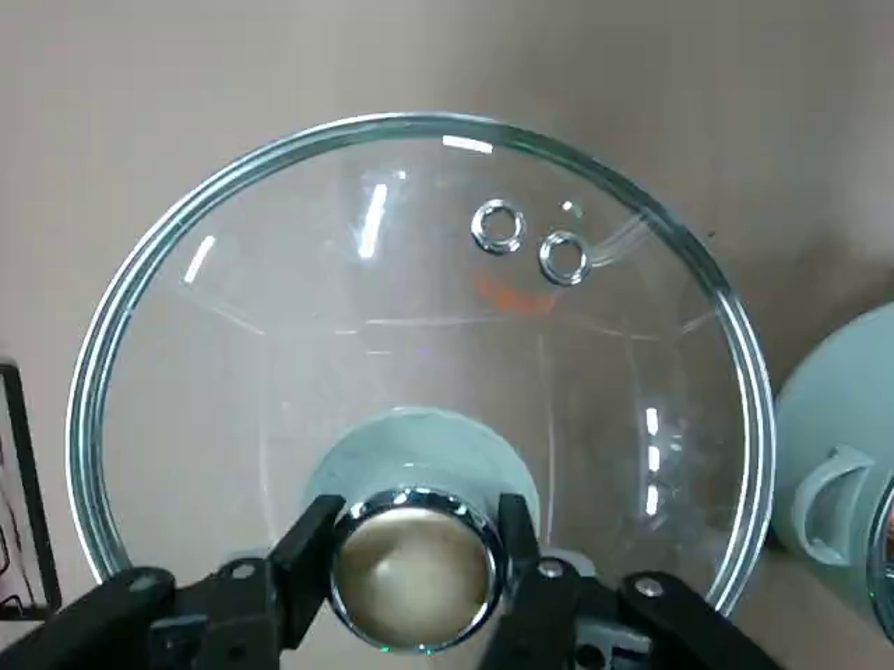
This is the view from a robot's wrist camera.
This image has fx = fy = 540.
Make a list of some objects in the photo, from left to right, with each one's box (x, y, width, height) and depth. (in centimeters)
1. black picture frame: [0, 360, 61, 261], 45.7 cm
2. light green mug: [772, 304, 122, 337], 33.2 cm

